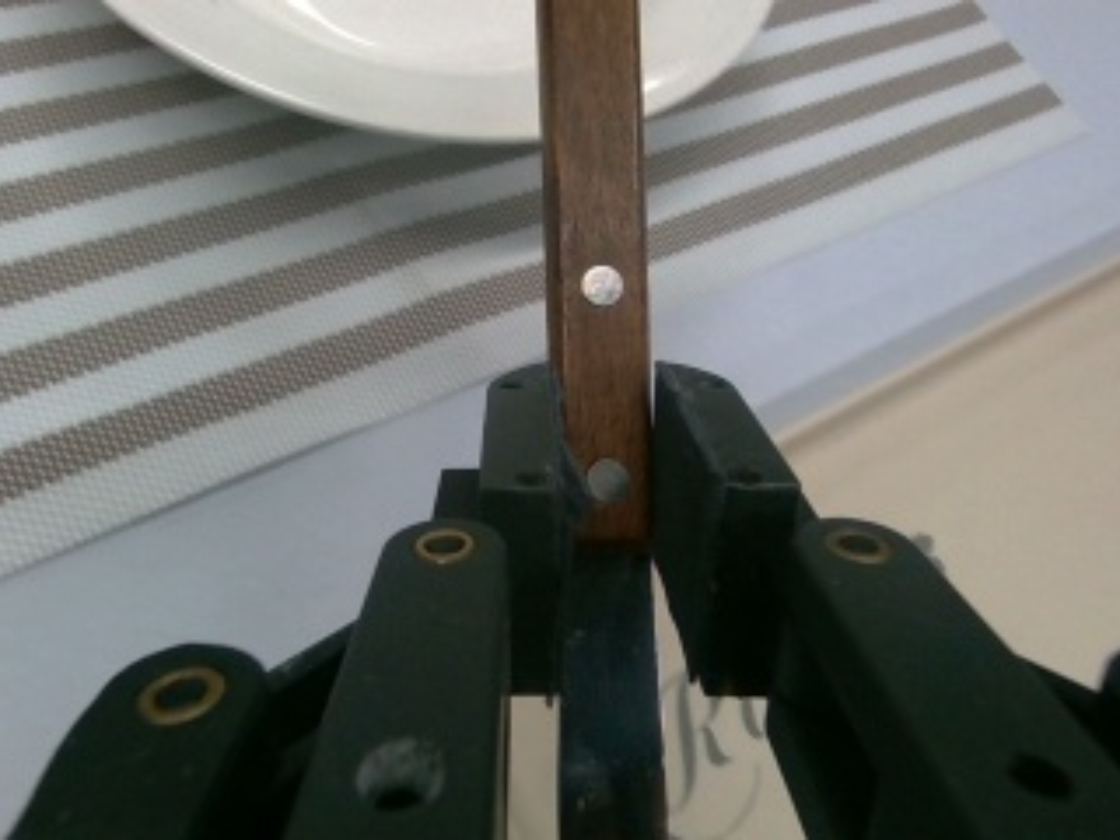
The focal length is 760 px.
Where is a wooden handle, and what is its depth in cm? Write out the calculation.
Pixel: (607, 96)
Opposite edges: (549, 274), (647, 271)
Size in the image = √((647 − 549)² + (274 − 271)²) = 98 px
Actual size ≈ 1.3 cm
Distance = focal length × actual size / size in the image = 760 × 1.3 / 98 = 10.1 cm
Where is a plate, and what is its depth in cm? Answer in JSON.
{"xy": [397, 75], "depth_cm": 18.8}
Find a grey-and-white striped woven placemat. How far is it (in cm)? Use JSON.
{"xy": [138, 278], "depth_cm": 18.1}
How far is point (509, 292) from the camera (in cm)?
20.2
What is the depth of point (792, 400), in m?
0.208
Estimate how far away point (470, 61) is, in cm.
22.1
